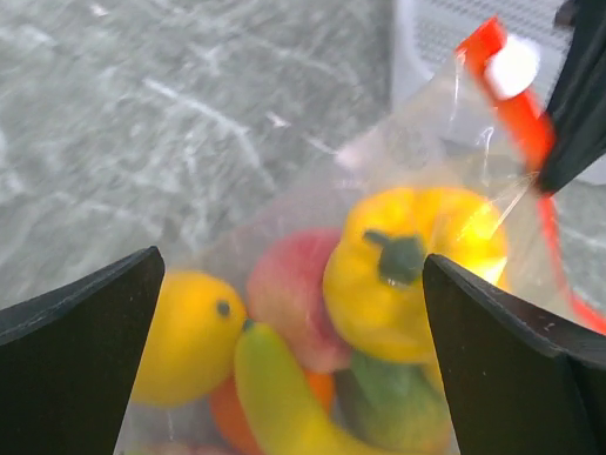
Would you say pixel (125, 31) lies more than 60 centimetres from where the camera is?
no

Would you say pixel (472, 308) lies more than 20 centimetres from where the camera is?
no

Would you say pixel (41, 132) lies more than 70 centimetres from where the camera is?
no

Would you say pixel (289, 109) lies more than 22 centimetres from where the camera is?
yes

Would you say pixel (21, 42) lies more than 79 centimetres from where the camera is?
no

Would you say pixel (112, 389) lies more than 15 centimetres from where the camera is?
no

